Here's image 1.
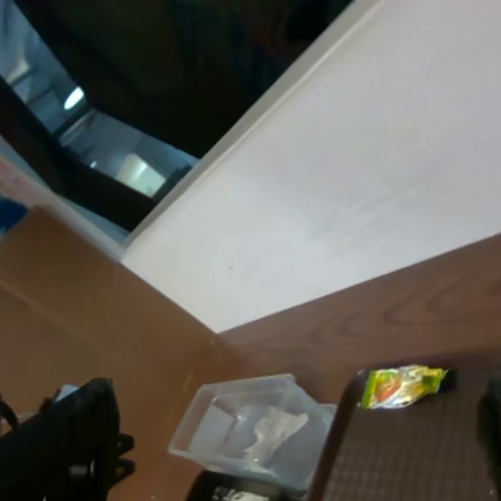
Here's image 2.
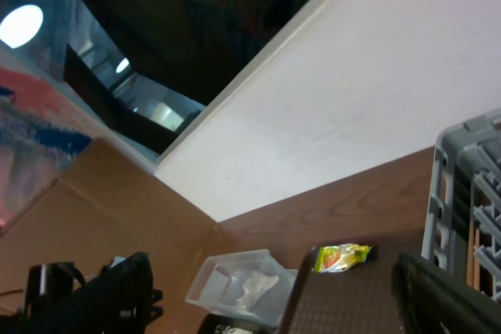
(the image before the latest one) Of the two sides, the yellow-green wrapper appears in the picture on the right.
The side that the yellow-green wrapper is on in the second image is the right.
